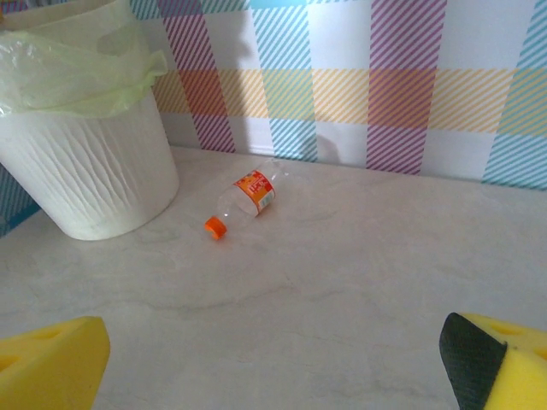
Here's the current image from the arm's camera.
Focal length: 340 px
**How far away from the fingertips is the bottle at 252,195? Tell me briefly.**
Around 40.3 centimetres, I'd say.

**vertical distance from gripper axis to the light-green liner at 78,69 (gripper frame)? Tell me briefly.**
A correction of 4.5 centimetres up.

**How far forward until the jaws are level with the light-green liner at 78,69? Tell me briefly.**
Close to 33.9 centimetres.

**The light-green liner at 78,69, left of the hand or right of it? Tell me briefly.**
Looks like left.

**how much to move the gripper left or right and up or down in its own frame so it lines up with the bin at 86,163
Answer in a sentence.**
The sideways and vertical offset from the gripper's axis to the bin at 86,163 is 24.8 centimetres to the left and 7.3 centimetres down.

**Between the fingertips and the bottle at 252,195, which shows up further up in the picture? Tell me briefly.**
In the picture, the bottle at 252,195 appears further up.

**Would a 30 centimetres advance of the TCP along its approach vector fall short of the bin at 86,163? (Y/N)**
Y

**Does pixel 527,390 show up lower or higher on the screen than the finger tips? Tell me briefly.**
Pixel 527,390 is lower in the camera image.

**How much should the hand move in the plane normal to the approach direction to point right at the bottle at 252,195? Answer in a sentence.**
The alignment correction needed for the bottle at 252,195 in the gripper's frame is 2.8 centimetres to the left and 13.0 centimetres down.

